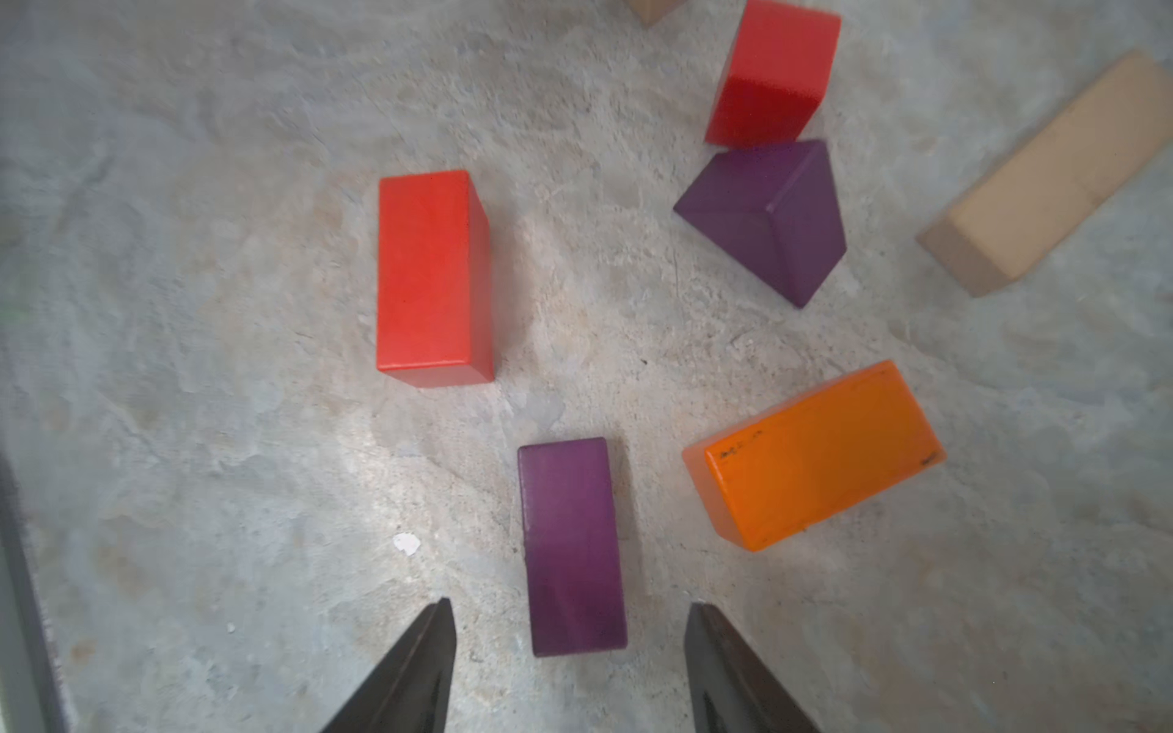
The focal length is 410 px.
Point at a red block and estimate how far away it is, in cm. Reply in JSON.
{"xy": [431, 280], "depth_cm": 12.6}
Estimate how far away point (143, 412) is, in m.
0.157
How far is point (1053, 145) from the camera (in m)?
0.137
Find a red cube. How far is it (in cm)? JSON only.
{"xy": [771, 69], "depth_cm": 13.1}
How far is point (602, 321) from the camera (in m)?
0.151
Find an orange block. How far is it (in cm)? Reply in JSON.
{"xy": [819, 454], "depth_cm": 11.2}
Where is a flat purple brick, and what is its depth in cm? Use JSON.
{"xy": [572, 545], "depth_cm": 12.6}
